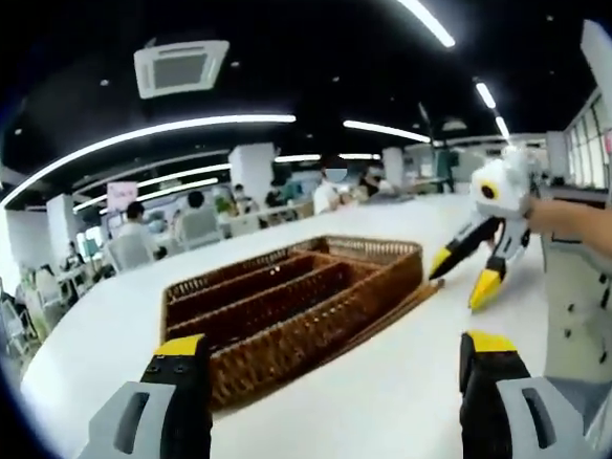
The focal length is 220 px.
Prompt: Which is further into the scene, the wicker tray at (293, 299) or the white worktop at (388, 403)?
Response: the wicker tray

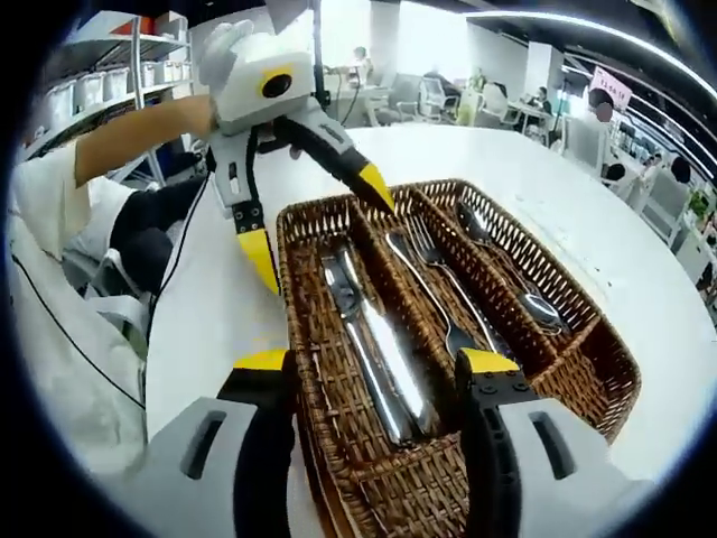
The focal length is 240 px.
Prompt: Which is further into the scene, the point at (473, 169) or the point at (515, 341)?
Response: the point at (473, 169)

